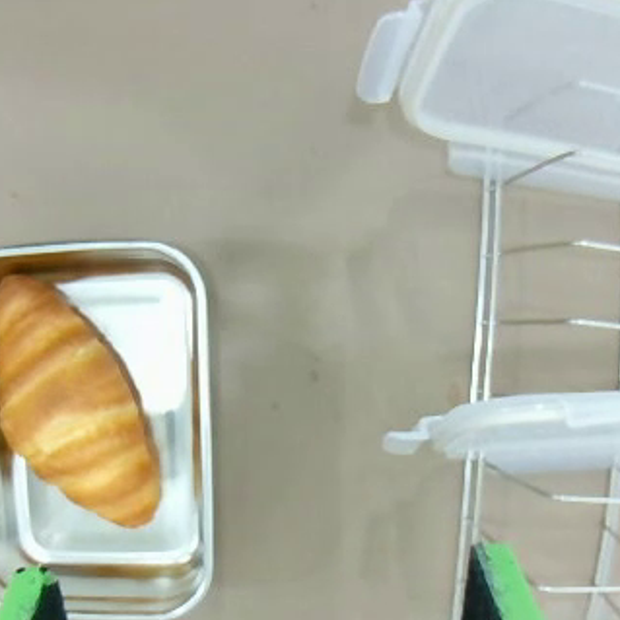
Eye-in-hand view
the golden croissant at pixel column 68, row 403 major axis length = 13.1 cm.
